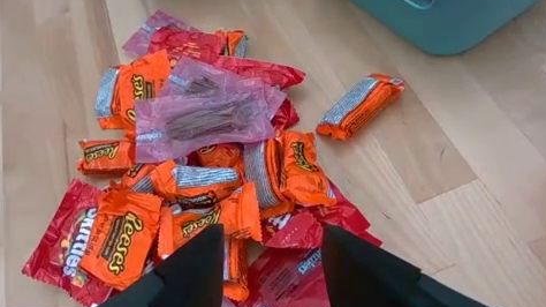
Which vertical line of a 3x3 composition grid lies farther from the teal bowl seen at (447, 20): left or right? Left
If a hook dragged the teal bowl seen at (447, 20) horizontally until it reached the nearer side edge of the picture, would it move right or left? Right
